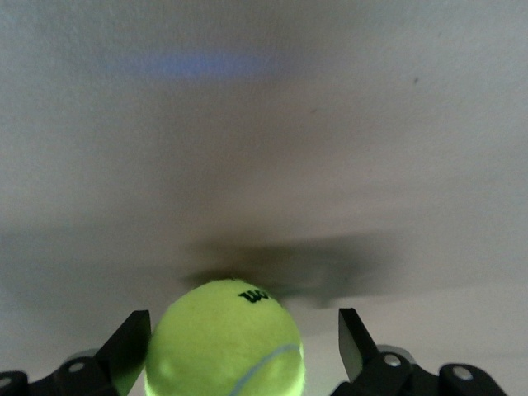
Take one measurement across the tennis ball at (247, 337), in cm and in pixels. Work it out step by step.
Real span ~ 6.0 cm
Edges: (151, 337), (300, 337)
Apparent span = 300 - 151 = 149 px
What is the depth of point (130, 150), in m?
0.113
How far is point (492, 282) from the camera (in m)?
0.149
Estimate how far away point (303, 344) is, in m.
0.182
